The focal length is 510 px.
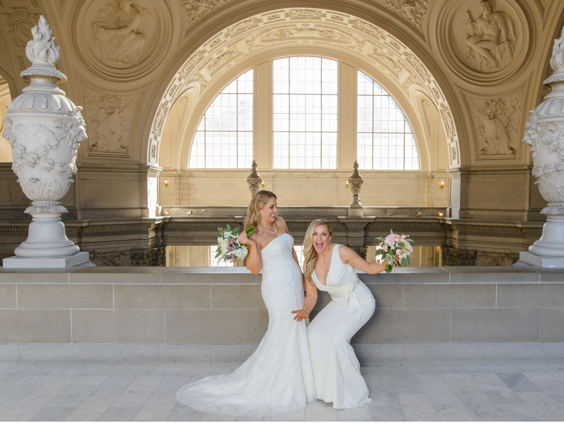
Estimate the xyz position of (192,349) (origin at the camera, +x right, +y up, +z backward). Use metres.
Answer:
(-0.98, -1.52, -5.63)

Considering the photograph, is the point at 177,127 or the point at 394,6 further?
the point at 177,127

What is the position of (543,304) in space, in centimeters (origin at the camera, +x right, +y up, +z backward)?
(292, -104, -559)

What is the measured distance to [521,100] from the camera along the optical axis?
15.3 meters

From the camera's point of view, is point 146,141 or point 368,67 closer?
point 146,141

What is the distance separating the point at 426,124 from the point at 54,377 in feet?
67.8

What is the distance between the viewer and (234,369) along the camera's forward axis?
5415 millimetres

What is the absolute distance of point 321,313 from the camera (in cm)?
487

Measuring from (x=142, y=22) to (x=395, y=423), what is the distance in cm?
1473

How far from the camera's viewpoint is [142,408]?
4475mm

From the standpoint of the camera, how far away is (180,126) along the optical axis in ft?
75.6

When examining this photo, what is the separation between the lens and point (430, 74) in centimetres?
1652

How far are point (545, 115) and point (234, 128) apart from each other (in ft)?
61.8

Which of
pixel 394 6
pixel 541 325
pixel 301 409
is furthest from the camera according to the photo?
pixel 394 6

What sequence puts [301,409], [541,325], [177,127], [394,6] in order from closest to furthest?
[301,409] < [541,325] < [394,6] < [177,127]

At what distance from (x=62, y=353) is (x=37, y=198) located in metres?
1.85

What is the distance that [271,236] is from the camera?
4.88 m

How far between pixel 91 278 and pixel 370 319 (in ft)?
10.2

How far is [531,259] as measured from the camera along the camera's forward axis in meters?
6.33

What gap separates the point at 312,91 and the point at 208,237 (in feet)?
31.2

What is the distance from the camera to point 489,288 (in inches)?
220

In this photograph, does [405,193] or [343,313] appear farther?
[405,193]

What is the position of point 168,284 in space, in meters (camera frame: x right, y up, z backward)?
(-1.25, -0.80, -5.64)
